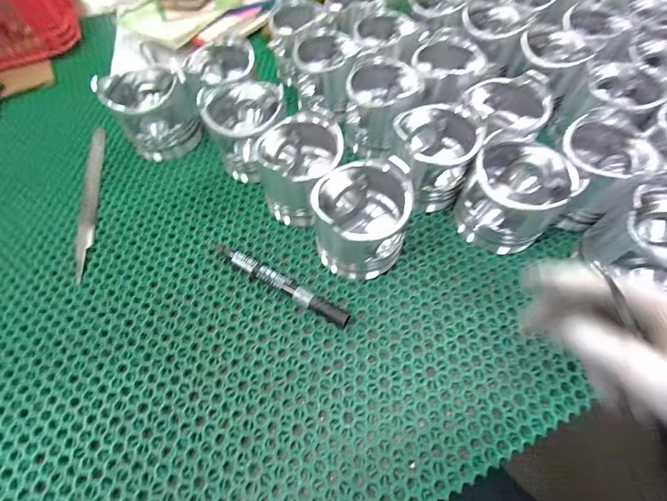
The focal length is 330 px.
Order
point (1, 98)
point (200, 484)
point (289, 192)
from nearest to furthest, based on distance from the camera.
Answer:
point (200, 484) → point (289, 192) → point (1, 98)

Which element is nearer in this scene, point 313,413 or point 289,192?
point 313,413

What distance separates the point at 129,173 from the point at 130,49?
0.267 metres

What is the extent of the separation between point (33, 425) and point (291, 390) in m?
0.219

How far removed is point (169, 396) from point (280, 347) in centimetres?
10.3

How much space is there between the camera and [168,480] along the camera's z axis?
0.259 metres

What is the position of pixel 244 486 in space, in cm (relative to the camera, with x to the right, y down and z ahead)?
(-6.9, 18.3, 25.6)

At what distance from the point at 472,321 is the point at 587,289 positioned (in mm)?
134

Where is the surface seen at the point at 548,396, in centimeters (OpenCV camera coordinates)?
(18.4, 12.5, 28.1)

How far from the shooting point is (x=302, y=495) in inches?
9.93

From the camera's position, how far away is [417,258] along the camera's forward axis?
34.9 centimetres

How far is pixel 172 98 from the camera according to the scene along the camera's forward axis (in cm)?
39.1

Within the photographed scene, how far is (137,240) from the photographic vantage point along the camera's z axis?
1.218ft

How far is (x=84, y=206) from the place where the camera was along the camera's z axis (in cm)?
39.8

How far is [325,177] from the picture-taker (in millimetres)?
310

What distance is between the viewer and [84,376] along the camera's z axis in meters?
0.298

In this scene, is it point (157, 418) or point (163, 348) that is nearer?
point (157, 418)

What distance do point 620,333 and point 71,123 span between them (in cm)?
65.0

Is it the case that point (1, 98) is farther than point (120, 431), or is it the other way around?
point (1, 98)

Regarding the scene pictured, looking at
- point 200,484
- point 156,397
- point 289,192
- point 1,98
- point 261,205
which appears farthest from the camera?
point 1,98

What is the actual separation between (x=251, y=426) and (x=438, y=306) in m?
0.200

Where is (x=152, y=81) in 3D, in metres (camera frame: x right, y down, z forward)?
(-0.227, -0.213, 0.413)

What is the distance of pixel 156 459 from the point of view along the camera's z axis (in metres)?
0.265
